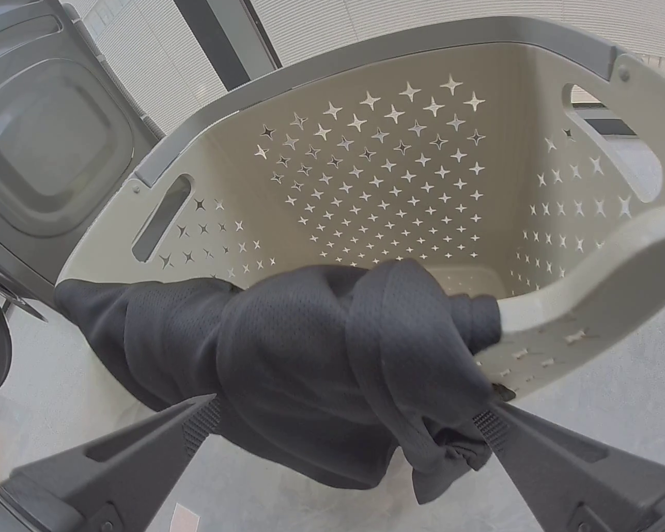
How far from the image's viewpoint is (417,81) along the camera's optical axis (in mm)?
218

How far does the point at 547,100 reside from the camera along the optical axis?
159mm

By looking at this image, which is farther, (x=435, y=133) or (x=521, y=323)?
(x=435, y=133)

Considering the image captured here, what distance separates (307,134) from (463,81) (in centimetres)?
17.3

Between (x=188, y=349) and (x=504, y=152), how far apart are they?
31.6cm

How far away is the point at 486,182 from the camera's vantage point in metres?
0.282

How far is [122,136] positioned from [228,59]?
263 mm

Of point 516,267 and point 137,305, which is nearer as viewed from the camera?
point 137,305

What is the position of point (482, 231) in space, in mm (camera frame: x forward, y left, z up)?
(345, -211, 48)

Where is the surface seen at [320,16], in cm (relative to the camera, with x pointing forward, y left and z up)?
(47.0, 3.1, 56.3)

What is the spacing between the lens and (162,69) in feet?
1.899

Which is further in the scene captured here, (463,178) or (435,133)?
(463,178)

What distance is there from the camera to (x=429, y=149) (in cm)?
27.3

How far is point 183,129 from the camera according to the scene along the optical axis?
260 mm

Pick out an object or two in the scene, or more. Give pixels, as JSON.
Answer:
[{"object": "garment", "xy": [327, 365]}]

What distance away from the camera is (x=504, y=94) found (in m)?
0.196

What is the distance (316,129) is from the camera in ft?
0.919

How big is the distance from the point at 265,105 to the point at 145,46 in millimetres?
675
